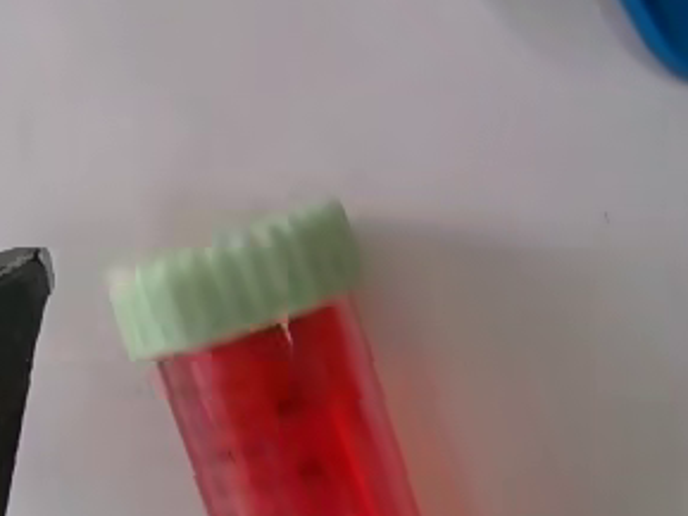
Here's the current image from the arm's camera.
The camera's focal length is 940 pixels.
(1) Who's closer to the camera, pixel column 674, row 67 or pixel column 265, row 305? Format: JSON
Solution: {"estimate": "pixel column 265, row 305"}
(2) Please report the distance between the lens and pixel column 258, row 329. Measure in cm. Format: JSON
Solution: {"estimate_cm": 12.5}
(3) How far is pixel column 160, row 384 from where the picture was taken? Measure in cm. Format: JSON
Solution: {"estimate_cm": 13.9}
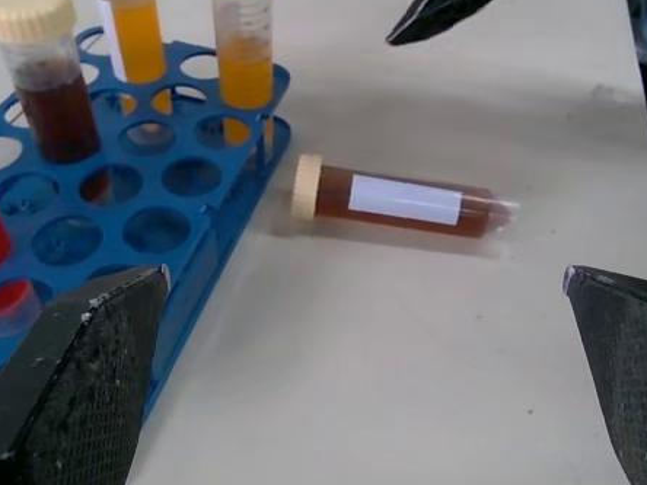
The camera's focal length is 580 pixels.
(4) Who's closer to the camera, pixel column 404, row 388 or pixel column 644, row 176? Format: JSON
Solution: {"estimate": "pixel column 404, row 388"}
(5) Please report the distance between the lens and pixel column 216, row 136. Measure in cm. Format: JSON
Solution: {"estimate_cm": 29.9}
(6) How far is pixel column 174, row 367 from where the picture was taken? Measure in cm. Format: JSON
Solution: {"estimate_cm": 24.9}
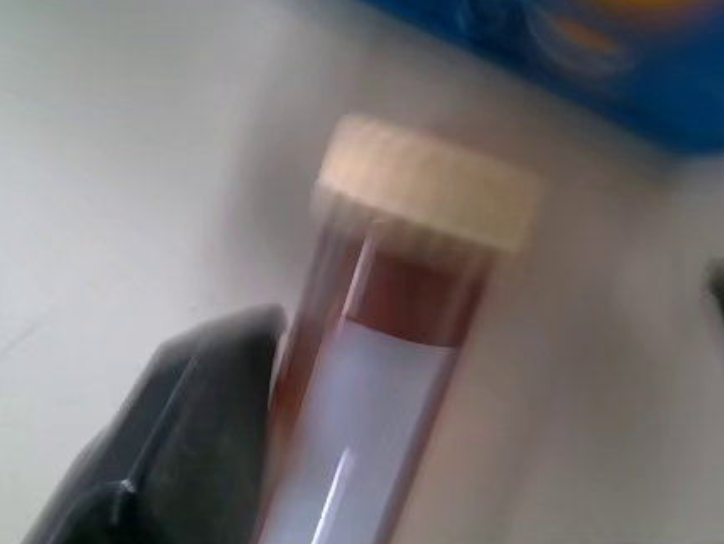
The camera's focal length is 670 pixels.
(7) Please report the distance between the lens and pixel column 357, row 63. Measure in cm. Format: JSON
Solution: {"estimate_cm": 12.3}
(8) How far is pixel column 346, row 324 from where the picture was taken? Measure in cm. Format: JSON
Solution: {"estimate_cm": 9.9}
